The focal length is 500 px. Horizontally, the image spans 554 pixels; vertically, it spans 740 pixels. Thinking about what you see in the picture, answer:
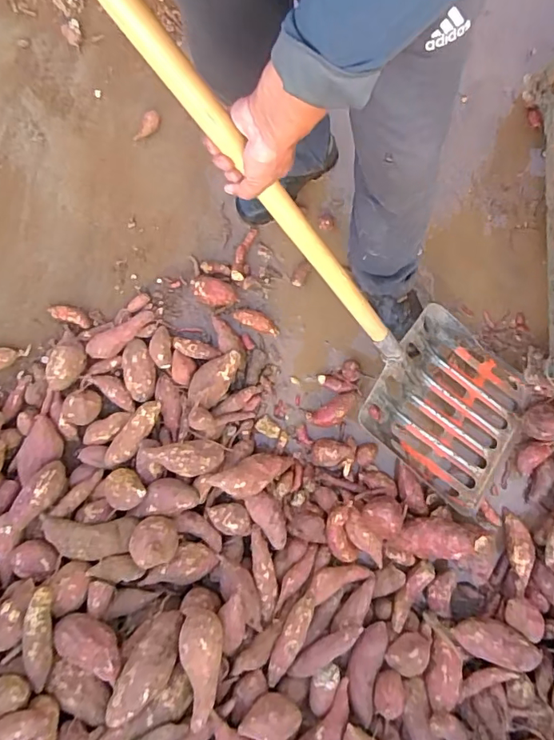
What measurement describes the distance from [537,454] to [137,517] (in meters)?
0.888

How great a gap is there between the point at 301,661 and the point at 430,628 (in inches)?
11.31

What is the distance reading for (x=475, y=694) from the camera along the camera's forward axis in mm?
1045

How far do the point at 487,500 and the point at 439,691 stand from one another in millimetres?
380

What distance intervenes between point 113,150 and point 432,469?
1.102m

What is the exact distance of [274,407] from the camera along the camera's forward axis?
3.895ft

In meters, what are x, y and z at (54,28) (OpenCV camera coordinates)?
(-0.596, -0.927, 1.313)

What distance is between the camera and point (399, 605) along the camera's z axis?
43.06 inches

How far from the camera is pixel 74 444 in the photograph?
1.217 m

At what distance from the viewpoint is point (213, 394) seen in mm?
1136

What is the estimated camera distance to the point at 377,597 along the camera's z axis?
1114 mm

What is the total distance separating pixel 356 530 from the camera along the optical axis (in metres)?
1.108

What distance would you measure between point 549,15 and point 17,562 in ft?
6.193

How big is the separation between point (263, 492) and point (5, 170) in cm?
105.0

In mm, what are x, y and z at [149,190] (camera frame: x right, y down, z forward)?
(-314, -458, 1244)

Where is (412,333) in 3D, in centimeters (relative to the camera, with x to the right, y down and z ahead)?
(28.2, -7.9, 99.5)

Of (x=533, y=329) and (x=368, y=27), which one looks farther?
(x=533, y=329)

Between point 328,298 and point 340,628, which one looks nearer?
point 340,628

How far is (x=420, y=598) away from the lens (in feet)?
3.744

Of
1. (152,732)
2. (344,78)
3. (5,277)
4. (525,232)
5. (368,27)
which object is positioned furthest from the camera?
(5,277)

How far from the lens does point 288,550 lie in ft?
3.653

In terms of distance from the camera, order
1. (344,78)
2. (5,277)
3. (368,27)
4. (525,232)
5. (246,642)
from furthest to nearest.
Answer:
(5,277), (525,232), (246,642), (344,78), (368,27)

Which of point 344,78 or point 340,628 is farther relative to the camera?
point 340,628
